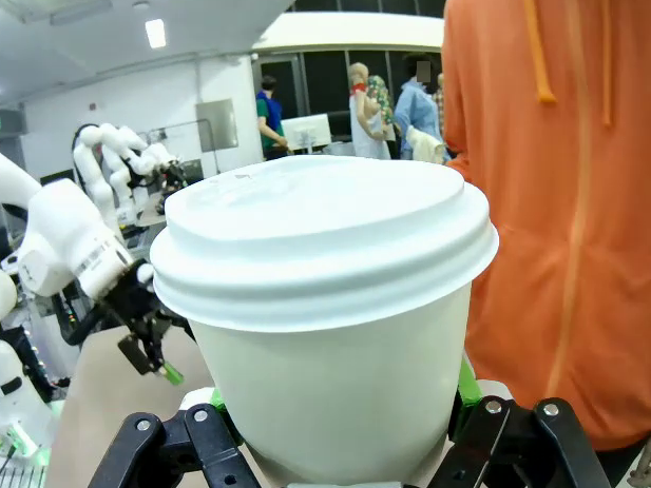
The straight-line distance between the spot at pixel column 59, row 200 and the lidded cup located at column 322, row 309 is 0.53 m.
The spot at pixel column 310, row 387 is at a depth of 0.08 m.
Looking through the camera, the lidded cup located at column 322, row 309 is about 0.07 m away.
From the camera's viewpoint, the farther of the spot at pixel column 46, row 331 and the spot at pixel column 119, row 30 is the spot at pixel column 119, row 30.
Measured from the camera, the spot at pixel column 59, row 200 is 0.44 m away.
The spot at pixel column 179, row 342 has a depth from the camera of 0.78 m.
